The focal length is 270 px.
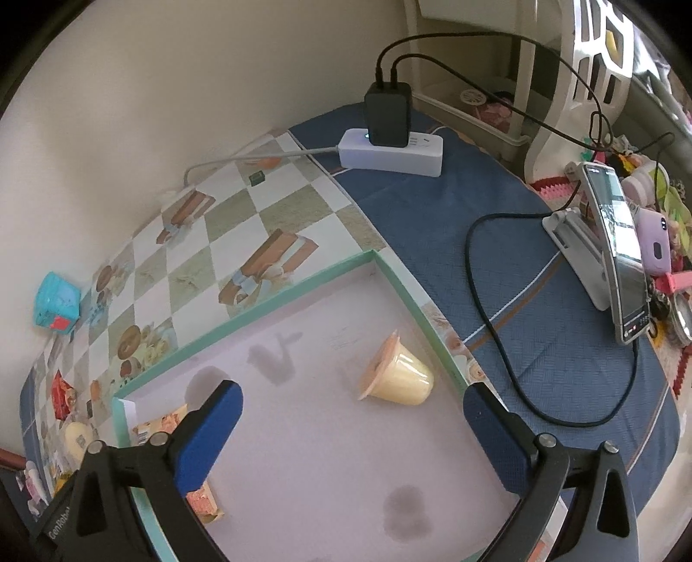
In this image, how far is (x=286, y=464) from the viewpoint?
164mm

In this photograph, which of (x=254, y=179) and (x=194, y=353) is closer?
(x=194, y=353)

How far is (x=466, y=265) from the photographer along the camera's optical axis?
20.7cm

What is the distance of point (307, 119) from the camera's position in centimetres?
35.7

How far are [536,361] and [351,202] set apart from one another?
8.75 inches

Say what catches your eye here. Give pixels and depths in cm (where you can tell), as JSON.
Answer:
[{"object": "stand", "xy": [582, 252]}, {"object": "white power strip", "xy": [391, 152], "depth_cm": 24.7}, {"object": "yellow jelly cup", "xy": [402, 375], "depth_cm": 14.7}, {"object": "looping black cable", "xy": [477, 302]}]

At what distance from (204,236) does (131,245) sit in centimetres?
17.3

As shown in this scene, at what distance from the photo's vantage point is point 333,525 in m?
0.140

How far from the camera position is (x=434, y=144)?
24.4cm

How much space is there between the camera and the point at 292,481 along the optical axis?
0.158m

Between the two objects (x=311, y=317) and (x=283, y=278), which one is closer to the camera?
(x=311, y=317)

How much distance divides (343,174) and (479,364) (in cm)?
24.0

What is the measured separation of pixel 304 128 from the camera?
344mm

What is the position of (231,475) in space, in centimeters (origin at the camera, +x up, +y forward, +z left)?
(-13.5, 16.3, 9.4)

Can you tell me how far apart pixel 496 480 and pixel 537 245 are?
0.208 m

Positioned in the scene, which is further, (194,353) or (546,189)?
(546,189)

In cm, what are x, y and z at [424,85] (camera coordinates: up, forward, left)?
(38.6, 33.6, -12.8)

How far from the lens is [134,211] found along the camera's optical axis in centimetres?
30.0
